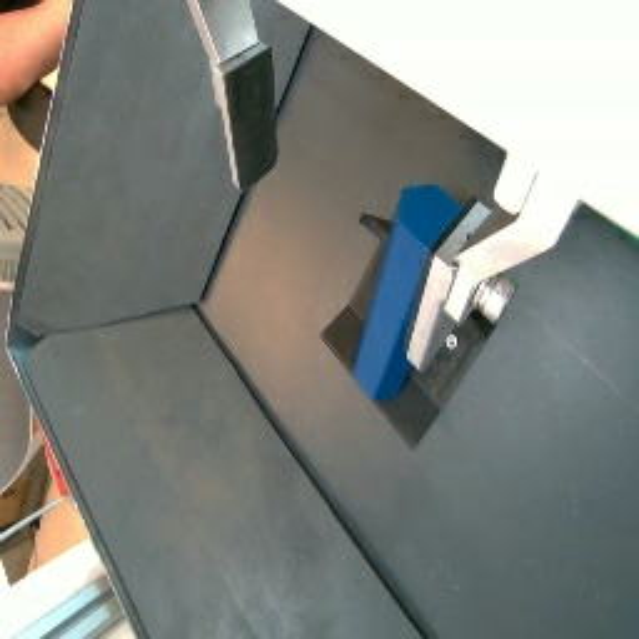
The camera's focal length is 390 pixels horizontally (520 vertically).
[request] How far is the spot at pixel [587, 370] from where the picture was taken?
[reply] 306 mm
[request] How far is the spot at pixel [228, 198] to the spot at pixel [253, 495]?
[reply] 260 mm
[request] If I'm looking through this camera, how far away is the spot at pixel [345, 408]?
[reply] 421 mm
